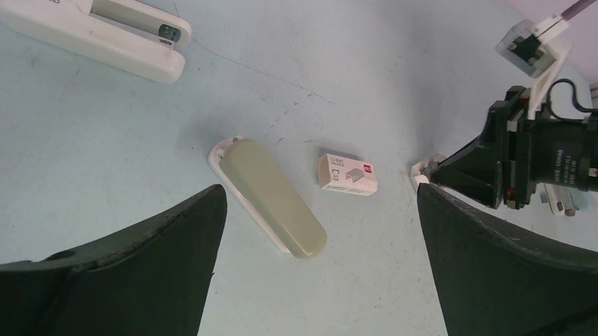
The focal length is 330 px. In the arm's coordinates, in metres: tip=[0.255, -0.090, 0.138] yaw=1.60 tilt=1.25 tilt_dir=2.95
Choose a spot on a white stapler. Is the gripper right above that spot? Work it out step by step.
White stapler: at (60, 10)
Spot straight below the gripper: (228, 218)
Error right in the image ~ -0.125 m
Error up in the image ~ 0.116 m
Image right, in the arm's axes = (cos(yaw), sin(yaw)) = (cos(1.60), sin(1.60)) = (-0.029, 1.000)
Image up, in the arm's axes = (-sin(yaw), cos(yaw)) = (-1.000, -0.029)
Move = error right * image right + error up * image up = -0.125 * (-0.029, 1.000) + 0.116 * (-1.000, -0.029) = (-0.112, -0.128) m
Goal = tip + move = (0.255, -0.090) + (-0.112, -0.128) = (0.143, -0.218) m
Distance to move = sqrt((-0.112)**2 + (-0.128)**2) = 0.170 m
Lined up (within 0.02 m)? 0.170 >= 0.02, so no
